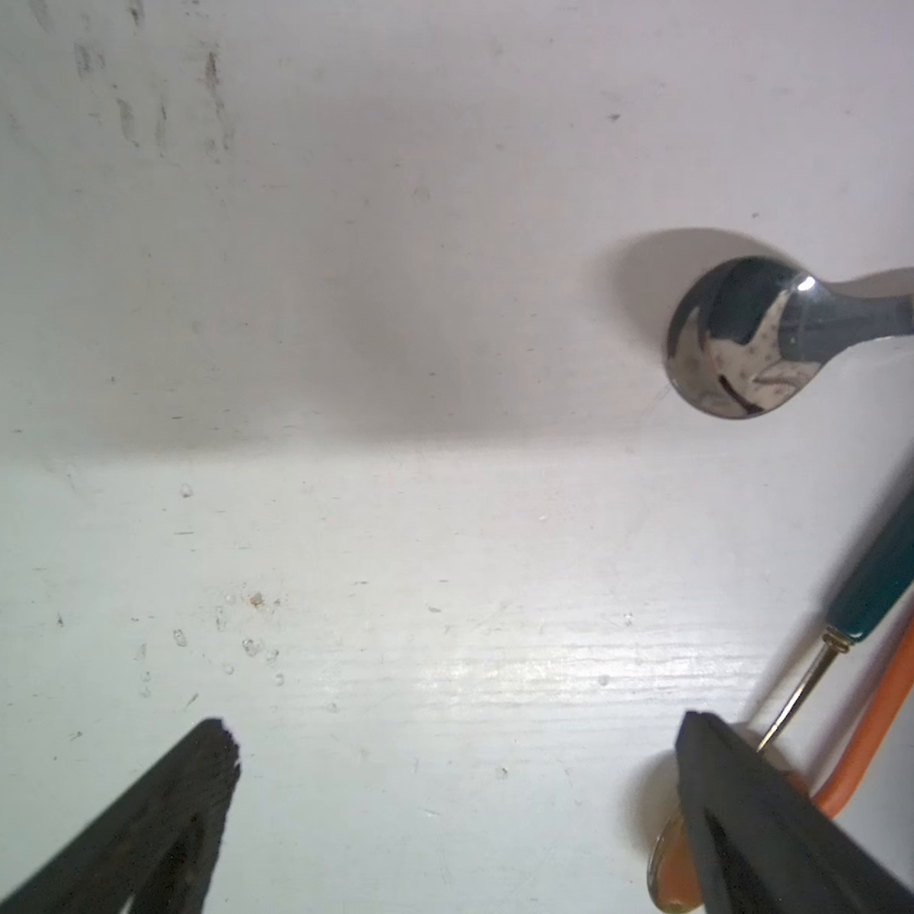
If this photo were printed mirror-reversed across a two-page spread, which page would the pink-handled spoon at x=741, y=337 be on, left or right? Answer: left
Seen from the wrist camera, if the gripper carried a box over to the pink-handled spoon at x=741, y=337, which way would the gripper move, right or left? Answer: right
